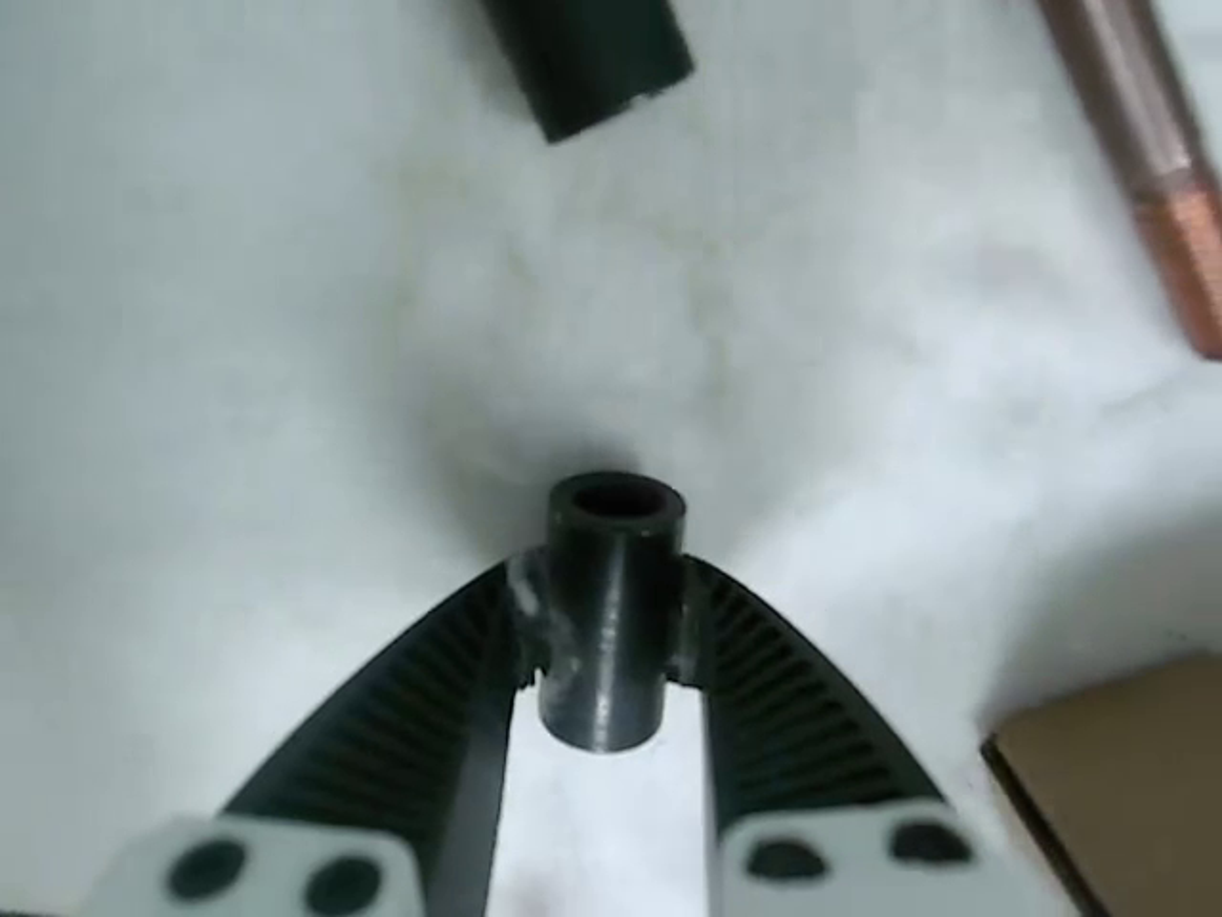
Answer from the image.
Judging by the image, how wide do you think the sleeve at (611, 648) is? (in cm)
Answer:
approx. 2.3 centimeters
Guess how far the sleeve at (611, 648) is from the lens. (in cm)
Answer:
approx. 11.8 centimeters
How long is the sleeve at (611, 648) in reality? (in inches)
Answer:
approx. 1.6 inches
